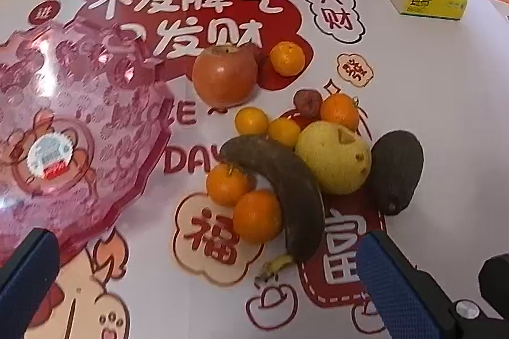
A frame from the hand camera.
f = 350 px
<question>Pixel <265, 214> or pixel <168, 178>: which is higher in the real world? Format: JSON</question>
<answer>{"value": "pixel <265, 214>"}</answer>
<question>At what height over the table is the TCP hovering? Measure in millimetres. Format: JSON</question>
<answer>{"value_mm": 179}</answer>
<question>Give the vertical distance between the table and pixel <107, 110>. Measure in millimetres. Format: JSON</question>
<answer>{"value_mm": 18}</answer>
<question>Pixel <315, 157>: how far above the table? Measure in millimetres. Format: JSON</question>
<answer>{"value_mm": 48}</answer>
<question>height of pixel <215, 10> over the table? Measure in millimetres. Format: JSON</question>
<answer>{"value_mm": 0}</answer>
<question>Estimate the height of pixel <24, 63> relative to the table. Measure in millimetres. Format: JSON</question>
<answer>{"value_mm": 44}</answer>
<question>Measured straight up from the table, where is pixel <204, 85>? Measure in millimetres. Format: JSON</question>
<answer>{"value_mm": 35}</answer>
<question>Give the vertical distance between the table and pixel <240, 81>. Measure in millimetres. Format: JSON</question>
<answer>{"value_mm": 39}</answer>
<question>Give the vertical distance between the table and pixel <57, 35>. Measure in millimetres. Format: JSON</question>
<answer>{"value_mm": 61}</answer>
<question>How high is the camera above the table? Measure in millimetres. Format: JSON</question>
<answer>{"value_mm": 307}</answer>
